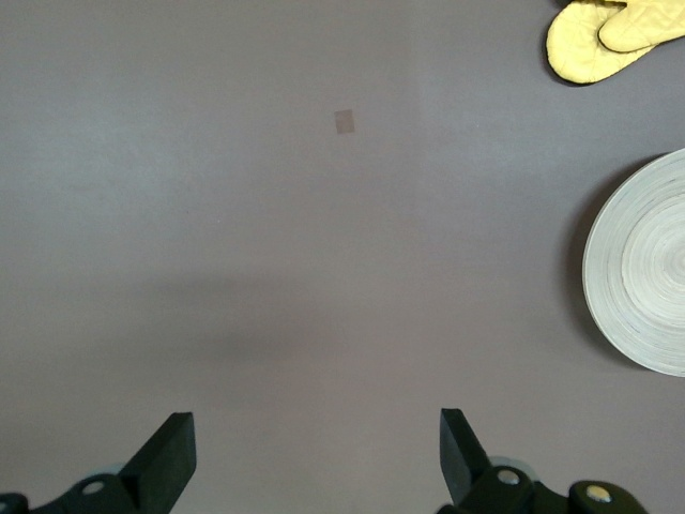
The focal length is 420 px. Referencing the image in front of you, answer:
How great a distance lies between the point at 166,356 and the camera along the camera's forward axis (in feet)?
2.022

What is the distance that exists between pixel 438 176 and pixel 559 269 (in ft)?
0.686

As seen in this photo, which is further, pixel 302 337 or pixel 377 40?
pixel 302 337

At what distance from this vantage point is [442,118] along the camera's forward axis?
0.543 metres

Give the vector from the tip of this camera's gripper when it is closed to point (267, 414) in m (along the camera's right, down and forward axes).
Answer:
(-0.108, 0.167, 0.456)

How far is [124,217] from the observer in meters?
0.589

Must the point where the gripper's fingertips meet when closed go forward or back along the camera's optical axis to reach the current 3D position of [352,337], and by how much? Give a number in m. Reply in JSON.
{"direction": "forward", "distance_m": 0.429}

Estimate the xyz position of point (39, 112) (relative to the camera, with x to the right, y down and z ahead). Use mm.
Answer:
(-429, -208, 574)

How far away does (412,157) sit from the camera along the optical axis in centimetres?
55.2

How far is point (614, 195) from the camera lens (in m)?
0.514

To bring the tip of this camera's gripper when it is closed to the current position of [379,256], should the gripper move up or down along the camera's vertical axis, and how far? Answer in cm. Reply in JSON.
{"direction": "up", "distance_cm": 6.9}

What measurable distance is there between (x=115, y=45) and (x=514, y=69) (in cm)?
53.1

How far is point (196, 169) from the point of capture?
0.573 metres

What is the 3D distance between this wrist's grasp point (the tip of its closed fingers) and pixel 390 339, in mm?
435

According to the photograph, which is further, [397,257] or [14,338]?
[14,338]

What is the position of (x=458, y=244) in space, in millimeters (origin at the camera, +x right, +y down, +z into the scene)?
(154, -23, 566)

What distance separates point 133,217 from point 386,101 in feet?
1.277

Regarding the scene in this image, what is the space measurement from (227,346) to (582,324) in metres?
0.505

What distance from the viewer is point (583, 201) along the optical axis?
548 millimetres

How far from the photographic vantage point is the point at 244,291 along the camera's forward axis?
0.594 m

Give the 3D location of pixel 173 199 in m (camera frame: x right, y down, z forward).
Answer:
(-0.242, -0.087, 0.581)

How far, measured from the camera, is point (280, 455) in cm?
62.9

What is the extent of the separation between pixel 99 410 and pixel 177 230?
1.030 feet

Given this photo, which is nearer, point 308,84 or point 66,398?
point 308,84

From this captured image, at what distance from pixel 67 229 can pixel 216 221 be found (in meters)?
0.223
